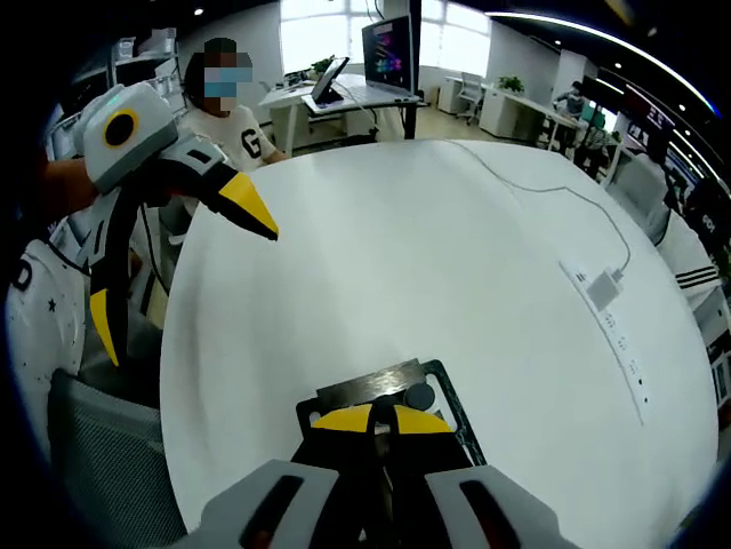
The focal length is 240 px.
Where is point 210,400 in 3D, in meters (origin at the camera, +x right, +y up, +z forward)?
(-0.168, -0.113, 0.187)

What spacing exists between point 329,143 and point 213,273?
264.1cm

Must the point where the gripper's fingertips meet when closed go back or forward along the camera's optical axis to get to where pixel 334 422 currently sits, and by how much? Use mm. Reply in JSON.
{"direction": "back", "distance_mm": 42}

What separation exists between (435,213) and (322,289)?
20.4cm

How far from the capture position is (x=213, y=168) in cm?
11.7

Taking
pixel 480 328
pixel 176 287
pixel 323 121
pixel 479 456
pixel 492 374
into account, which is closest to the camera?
pixel 479 456

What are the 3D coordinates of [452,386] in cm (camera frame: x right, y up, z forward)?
(7.1, -8.8, 20.3)

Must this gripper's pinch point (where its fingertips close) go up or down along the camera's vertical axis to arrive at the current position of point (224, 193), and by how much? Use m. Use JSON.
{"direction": "up", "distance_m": 0.119}

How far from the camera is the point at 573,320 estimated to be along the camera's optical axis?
235 mm

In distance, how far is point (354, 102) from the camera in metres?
0.449

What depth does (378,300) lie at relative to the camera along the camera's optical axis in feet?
0.843

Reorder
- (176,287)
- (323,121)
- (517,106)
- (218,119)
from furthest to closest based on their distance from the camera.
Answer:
(323,121) > (517,106) > (218,119) > (176,287)

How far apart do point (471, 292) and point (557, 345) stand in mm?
128

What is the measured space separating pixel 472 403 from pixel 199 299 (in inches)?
13.33

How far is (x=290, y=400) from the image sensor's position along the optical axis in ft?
0.638

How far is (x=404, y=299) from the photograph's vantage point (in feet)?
0.845

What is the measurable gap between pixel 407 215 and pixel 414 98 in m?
0.392

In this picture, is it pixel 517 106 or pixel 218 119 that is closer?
pixel 218 119

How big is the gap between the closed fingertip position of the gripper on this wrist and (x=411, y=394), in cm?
2.5

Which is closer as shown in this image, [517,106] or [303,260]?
[303,260]

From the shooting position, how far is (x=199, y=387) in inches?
7.61

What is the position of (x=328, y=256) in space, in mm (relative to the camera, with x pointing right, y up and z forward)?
(-58, 41, 293)

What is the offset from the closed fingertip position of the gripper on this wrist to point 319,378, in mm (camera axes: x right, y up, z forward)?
(-55, -19, 83)

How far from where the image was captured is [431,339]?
0.757 ft

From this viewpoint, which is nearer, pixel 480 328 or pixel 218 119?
pixel 480 328

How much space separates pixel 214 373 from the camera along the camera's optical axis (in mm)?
204

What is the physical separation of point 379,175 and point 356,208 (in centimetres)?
11.3
